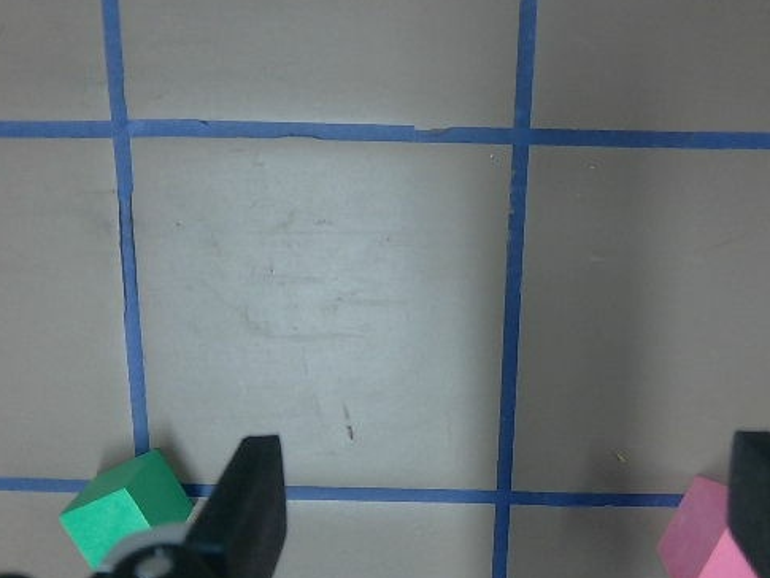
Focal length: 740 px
Need depth of the pink cube at [708, 564] from the camera.
A. 43.8 centimeters
B. 7.7 centimeters
C. 24.6 centimeters
D. 13.8 centimeters
A

Alignment to the pink cube at [708, 564], two components please: lateral and vertical.
A. right: 13.4 centimeters, up: 19.1 centimeters
B. left: 13.4 centimeters, up: 19.1 centimeters
C. right: 13.4 centimeters, down: 19.1 centimeters
D. left: 13.4 centimeters, down: 19.1 centimeters
C

how far to strafe and how far to raise or lower to aim at the green cube at [126, 507]
A. left: 21.4 centimeters, up: 16.3 centimeters
B. right: 21.4 centimeters, up: 16.3 centimeters
C. right: 21.4 centimeters, down: 16.3 centimeters
D. left: 21.4 centimeters, down: 16.3 centimeters
D

Project the fingertip-to-green cube at [126, 507] vector onto the approach axis: how long is it?
A. 25.6 centimeters
B. 11.8 centimeters
A

